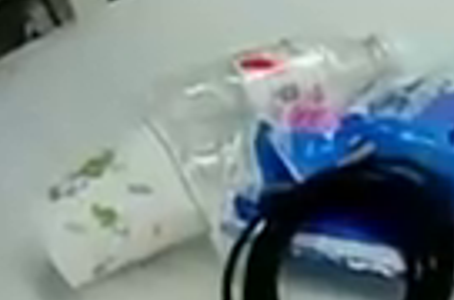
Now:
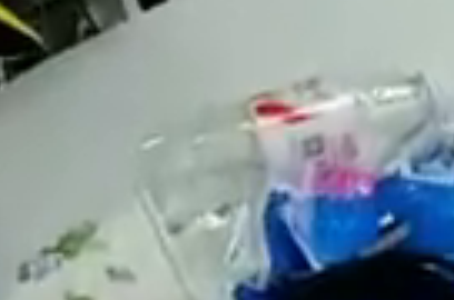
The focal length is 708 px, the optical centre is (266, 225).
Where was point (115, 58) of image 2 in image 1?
[92, 38]
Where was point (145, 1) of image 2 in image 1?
out of view
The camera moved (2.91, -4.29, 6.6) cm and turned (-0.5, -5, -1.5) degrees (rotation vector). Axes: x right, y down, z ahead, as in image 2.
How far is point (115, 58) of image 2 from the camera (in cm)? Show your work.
Same point in image 1: (92, 38)
Lens distortion: too large to triangulate
Depth by eye ≈ 59.0 cm
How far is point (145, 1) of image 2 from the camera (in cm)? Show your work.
Same point in image 1: out of view, so can't triangulate
Depth by eye ≈ 76.1 cm
